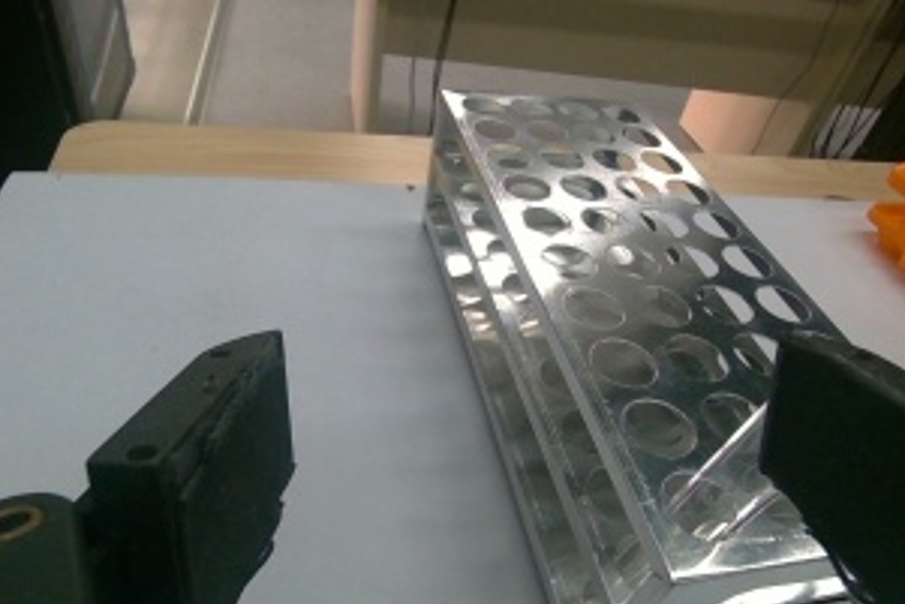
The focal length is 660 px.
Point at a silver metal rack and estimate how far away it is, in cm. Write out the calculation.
Position in the image: (629, 302)
Edge pixels: (492, 416), (823, 315)
Apparent size = sqrt((823 - 492)^2 + (416 - 315)^2) = 346 px
Real size: about 11.7 cm
Depth = focal length * real size / apparent size = 660 * 11.7 / 346 = 22.3 cm
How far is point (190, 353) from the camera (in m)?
0.258
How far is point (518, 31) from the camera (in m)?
1.408
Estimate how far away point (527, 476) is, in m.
0.219
